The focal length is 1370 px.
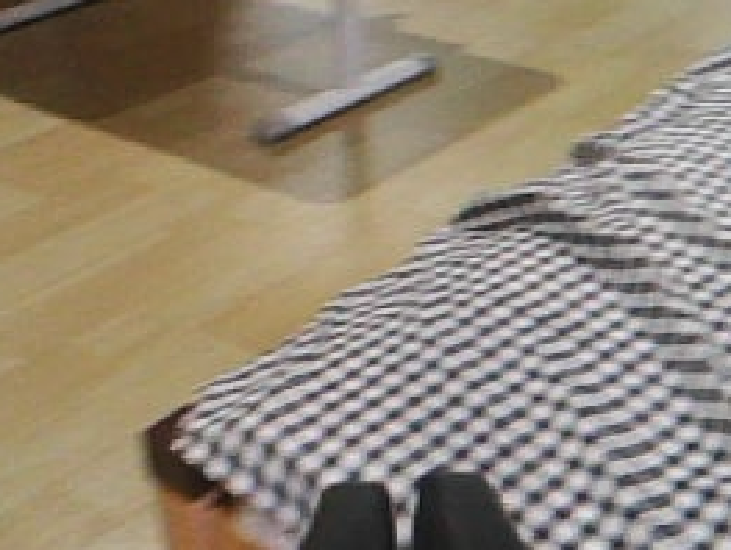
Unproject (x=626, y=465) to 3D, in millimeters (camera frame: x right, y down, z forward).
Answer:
(166, 121, 873)

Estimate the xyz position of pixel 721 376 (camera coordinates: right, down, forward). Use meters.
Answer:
(0.248, 0.071, 0.956)

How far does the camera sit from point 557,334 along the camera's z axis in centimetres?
101.6

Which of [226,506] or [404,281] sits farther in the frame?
[404,281]

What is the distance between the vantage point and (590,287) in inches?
42.16

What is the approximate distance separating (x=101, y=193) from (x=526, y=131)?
80.7 cm

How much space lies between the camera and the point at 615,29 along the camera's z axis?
3149 mm

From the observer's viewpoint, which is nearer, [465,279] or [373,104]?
[465,279]

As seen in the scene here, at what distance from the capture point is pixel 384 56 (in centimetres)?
302.4

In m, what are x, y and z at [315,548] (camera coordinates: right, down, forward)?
(-0.004, 0.020, 0.099)

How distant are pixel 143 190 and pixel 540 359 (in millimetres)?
1560

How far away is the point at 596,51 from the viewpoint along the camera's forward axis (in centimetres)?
301.6

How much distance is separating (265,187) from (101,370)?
0.621 m

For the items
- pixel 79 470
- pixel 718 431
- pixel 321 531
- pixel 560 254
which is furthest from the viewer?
pixel 79 470

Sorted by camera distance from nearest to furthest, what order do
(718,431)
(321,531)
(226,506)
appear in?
1. (321,531)
2. (718,431)
3. (226,506)

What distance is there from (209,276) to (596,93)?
102.8 cm

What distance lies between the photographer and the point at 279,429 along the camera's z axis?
3.082 ft

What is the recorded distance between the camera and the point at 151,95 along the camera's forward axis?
9.346 ft

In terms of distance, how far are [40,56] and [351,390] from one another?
7.526 feet

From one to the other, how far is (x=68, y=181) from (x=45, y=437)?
808mm

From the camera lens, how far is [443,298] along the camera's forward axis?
1081mm

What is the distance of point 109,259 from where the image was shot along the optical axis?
2215mm

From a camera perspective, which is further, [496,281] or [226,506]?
[496,281]
